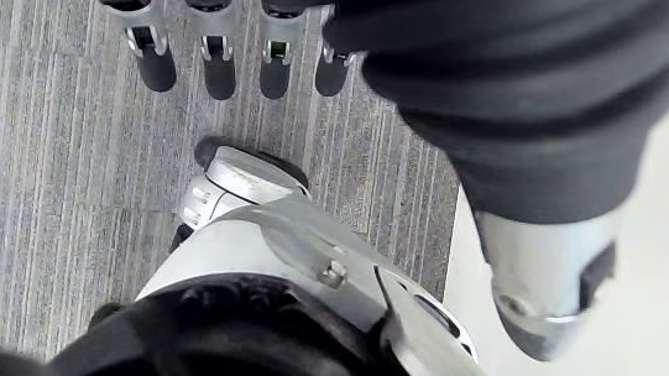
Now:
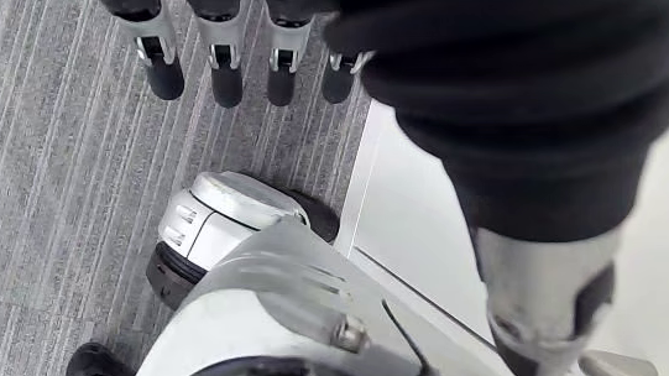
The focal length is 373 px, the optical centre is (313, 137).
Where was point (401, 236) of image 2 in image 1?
hidden
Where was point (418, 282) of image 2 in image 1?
hidden
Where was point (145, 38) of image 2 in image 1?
on the gripper
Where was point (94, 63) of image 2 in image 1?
out of view
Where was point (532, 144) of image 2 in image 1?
on the gripper
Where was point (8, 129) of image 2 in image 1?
hidden
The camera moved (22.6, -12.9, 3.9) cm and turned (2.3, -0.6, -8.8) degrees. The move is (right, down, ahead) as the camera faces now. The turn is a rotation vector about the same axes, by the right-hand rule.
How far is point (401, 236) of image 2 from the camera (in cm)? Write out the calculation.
In image 1: hidden, so can't triangulate
Depth ≈ 42.1 cm
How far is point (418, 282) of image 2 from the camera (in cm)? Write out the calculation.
In image 1: hidden, so can't triangulate
Depth ≈ 35.4 cm
